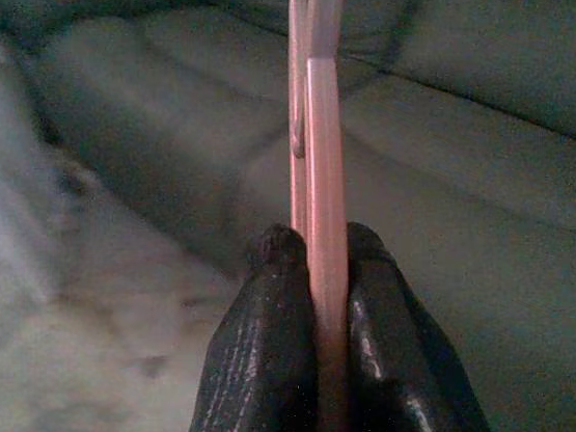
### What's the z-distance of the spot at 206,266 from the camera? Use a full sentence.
The spot at 206,266 appears at a camera distance of 96 centimeters.

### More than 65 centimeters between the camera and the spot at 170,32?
Yes

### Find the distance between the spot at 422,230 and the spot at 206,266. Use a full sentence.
The spot at 422,230 and the spot at 206,266 sit about 58 centimeters from each other.

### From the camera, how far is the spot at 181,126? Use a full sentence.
The camera depth at the spot at 181,126 is 66 centimeters.

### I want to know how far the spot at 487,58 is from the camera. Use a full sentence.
Along the camera's viewing axis, the spot at 487,58 is 83 centimeters out.

